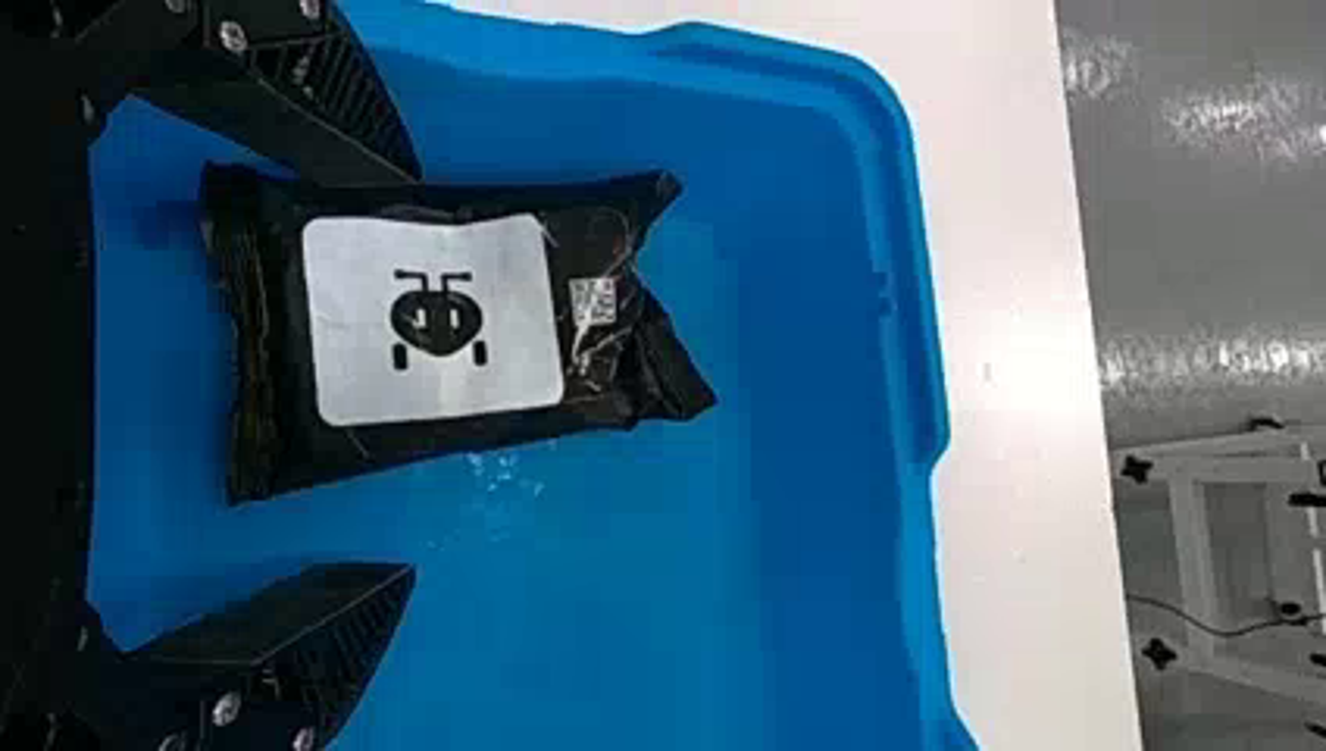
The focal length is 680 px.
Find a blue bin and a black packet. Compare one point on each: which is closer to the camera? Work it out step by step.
Blue bin: pixel (673, 599), depth ≈ 23.8 cm
Black packet: pixel (389, 295), depth ≈ 18.9 cm
Compare the depths: 18.9 < 23.8
Closer: black packet
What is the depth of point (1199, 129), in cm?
177.5
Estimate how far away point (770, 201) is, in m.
0.241
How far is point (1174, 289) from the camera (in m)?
1.694
